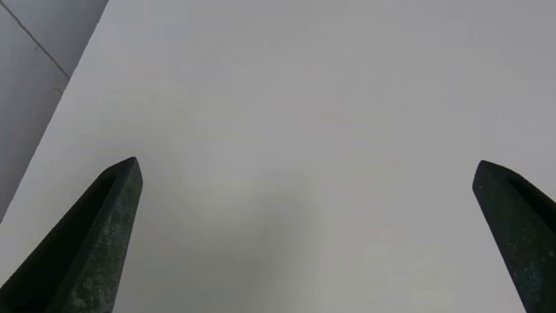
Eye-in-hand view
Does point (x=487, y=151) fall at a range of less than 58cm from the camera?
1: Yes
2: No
1
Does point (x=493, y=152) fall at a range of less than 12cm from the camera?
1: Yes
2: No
2
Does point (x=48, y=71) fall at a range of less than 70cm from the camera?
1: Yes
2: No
1
